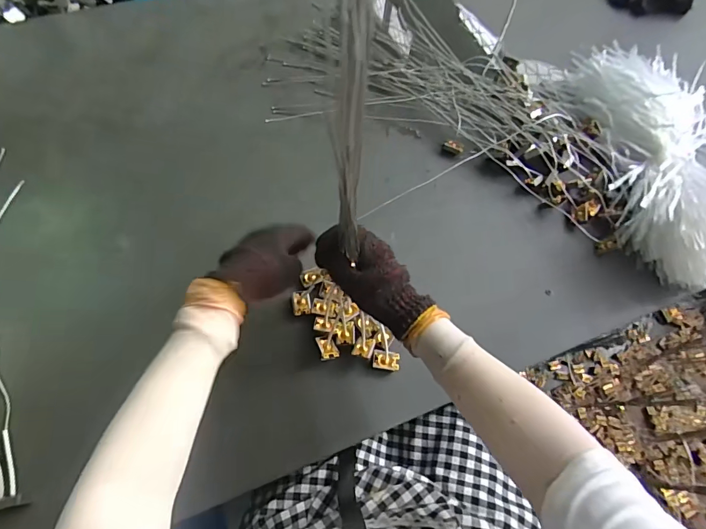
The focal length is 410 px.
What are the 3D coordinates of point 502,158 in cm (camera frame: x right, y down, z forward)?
(26.5, -19.0, 71.8)

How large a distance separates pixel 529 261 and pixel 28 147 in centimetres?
90.7

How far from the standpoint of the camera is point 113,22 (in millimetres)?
891

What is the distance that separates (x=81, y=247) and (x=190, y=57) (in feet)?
1.525

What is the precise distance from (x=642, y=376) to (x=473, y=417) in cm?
139.9

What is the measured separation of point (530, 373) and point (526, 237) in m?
0.863

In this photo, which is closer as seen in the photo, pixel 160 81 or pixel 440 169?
pixel 440 169

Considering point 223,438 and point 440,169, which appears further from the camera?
point 440,169

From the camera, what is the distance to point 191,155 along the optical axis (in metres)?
0.760

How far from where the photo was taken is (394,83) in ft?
2.612

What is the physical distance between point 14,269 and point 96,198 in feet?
0.535

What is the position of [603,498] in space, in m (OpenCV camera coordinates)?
(0.185, 0.173, 0.304)

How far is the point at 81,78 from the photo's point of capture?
0.808m

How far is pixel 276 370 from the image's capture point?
565mm

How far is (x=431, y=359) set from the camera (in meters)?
0.425

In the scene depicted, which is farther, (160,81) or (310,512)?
(160,81)

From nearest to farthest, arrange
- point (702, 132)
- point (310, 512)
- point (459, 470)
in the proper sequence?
point (310, 512)
point (459, 470)
point (702, 132)

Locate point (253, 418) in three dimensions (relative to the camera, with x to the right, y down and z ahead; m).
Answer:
(-0.135, 0.208, 0.553)

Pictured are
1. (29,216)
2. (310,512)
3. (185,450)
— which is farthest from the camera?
(29,216)

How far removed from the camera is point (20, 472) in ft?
1.655

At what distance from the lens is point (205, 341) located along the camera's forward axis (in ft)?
1.316

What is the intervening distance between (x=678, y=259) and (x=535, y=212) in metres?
0.223

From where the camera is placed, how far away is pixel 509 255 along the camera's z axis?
718 millimetres
